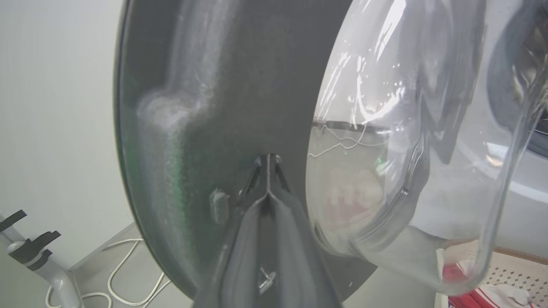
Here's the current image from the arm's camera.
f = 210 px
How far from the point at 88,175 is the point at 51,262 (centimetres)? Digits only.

26.4

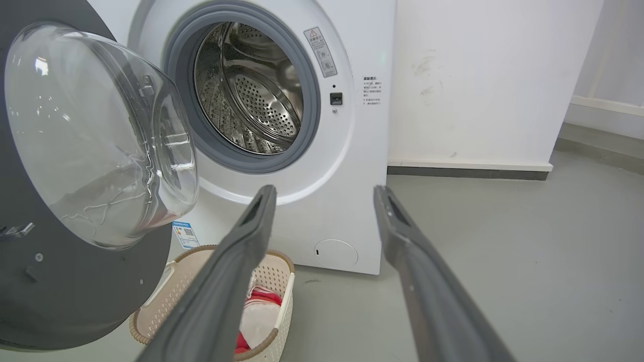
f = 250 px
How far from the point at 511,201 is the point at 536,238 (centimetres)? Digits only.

19.8

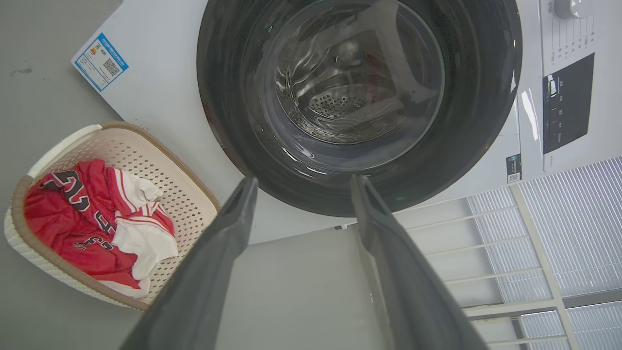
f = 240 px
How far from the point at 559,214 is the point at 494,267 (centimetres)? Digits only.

51.6

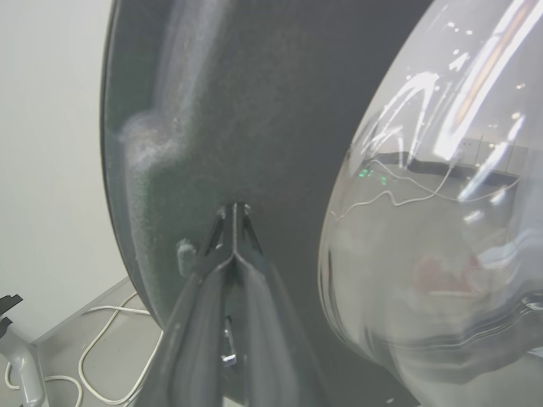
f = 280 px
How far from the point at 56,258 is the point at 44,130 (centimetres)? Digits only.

31.9

